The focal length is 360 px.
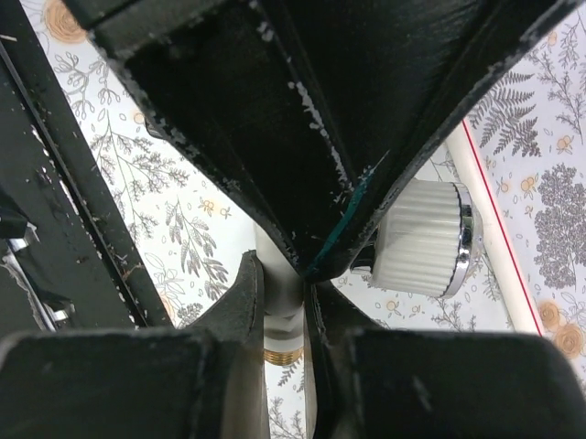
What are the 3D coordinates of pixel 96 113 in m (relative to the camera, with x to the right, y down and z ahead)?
(-0.166, -0.091, 0.304)

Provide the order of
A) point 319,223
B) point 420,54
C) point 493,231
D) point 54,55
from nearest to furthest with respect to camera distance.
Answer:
point 420,54 < point 319,223 < point 54,55 < point 493,231

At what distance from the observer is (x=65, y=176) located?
0.991 ft

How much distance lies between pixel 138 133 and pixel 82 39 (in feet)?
0.290

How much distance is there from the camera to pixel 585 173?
0.377 meters

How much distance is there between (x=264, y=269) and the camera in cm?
12.4

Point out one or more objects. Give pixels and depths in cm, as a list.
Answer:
- white faucet [421,239]: 10.5 cm

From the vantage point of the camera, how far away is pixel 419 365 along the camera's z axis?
32mm

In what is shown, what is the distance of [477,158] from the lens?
332mm

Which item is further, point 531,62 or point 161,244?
point 531,62

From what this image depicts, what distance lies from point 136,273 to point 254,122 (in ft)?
0.950

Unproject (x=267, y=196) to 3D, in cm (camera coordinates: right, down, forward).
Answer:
(-0.5, -0.6, 8.2)

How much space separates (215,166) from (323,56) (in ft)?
0.094

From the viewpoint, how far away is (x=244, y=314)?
8.6 centimetres

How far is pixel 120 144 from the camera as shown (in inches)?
12.12

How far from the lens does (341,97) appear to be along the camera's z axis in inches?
2.64

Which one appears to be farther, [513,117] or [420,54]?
[513,117]

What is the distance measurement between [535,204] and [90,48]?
1.473 feet
